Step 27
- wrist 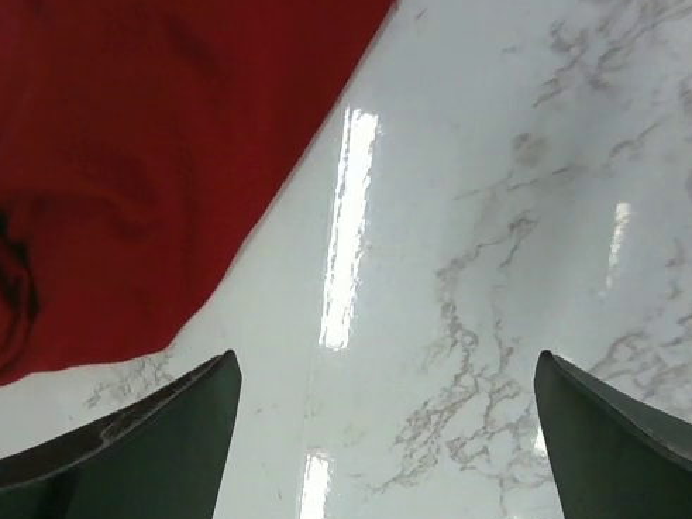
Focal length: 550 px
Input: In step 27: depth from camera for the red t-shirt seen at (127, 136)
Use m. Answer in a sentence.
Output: The camera sees the red t-shirt seen at (127, 136) at a depth of 0.248 metres.
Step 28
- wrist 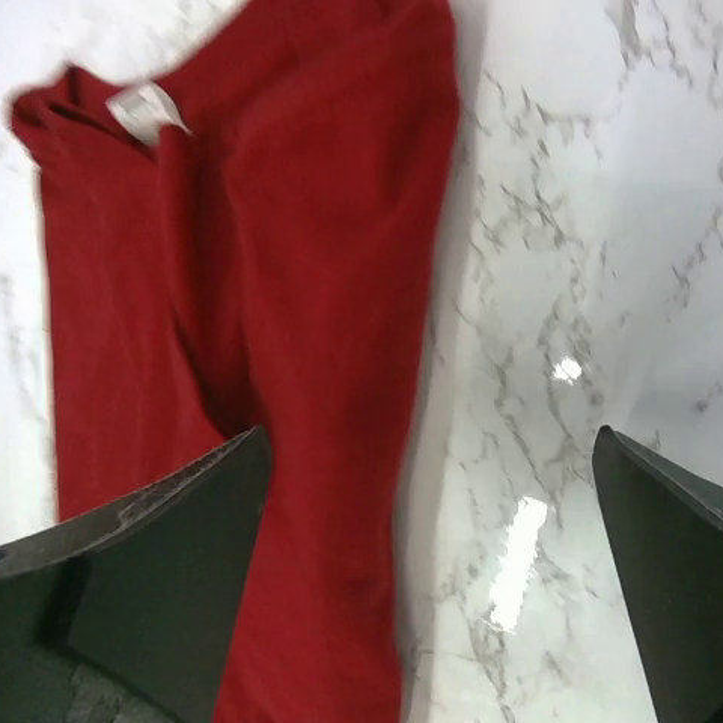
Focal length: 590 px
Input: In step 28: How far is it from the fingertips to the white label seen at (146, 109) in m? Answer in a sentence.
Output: The white label seen at (146, 109) lies roughly 0.179 metres from the fingertips.
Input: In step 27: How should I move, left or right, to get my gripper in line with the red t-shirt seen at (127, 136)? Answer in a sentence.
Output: To grasp the red t-shirt seen at (127, 136), the jaws have to slide left.
